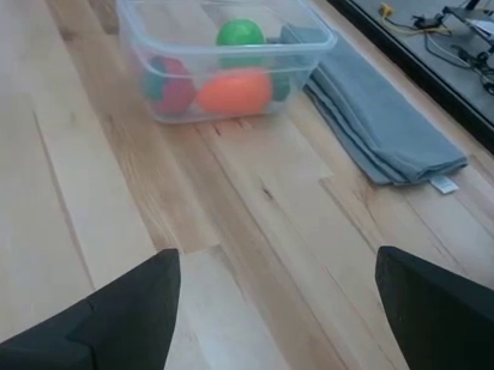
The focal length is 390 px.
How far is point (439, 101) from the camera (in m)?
0.49
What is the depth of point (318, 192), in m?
0.33
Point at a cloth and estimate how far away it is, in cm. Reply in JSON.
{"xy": [399, 150], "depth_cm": 37.9}
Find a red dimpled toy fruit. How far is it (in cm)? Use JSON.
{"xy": [167, 85], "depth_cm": 29.7}
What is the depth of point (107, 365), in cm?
6.3
